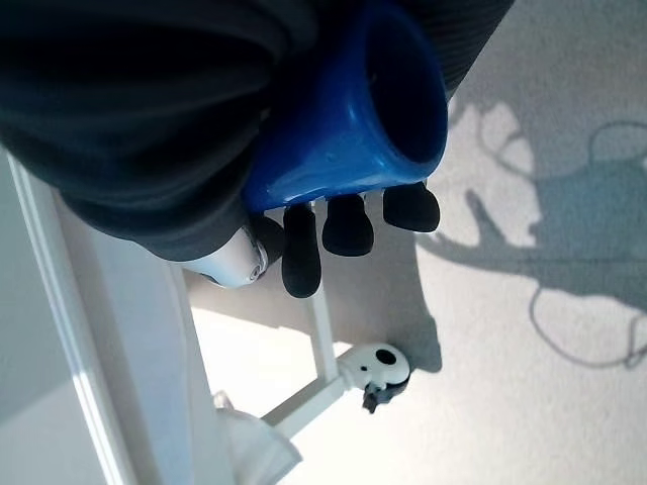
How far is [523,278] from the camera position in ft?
1.583

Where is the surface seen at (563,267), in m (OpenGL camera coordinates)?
(0.360, -0.014, -0.449)

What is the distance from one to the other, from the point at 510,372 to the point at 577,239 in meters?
0.229

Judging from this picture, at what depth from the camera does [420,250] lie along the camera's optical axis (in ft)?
1.881

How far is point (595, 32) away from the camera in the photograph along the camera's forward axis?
38.1 cm

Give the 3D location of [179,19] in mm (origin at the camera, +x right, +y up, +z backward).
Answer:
(-18, 33, -44)

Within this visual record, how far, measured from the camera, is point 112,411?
163 millimetres

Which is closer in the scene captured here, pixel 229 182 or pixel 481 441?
pixel 229 182

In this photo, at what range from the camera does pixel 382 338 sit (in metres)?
0.668

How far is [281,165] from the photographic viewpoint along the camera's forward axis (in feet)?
0.262

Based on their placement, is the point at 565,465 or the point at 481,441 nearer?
the point at 565,465

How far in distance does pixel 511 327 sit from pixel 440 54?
541mm

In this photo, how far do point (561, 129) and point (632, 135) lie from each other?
0.074m

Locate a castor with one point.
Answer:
(379, 368)

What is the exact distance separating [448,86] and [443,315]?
0.546 meters

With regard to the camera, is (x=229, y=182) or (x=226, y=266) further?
(x=226, y=266)

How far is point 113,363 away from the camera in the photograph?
0.539 ft

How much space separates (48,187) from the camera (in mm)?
144
